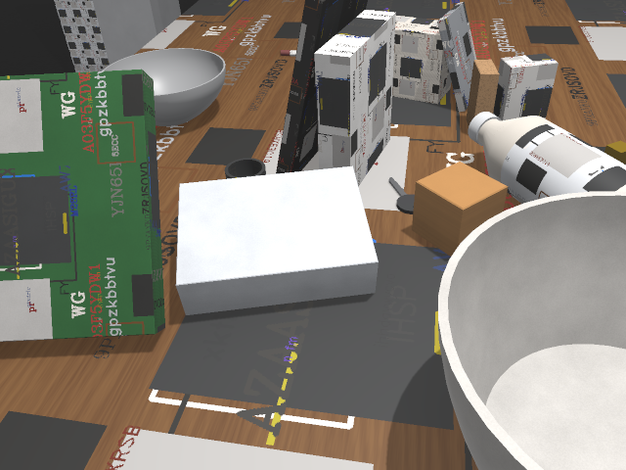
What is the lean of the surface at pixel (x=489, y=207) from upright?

0°.

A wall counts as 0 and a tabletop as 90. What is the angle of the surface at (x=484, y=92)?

0°.

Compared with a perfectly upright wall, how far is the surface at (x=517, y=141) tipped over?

48°.

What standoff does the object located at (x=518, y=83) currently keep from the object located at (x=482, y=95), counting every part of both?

0.017 m.

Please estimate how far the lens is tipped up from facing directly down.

52°.

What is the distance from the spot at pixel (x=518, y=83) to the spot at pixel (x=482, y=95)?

0.053 m.

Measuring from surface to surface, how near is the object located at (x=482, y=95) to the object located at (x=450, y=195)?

0.139 m.

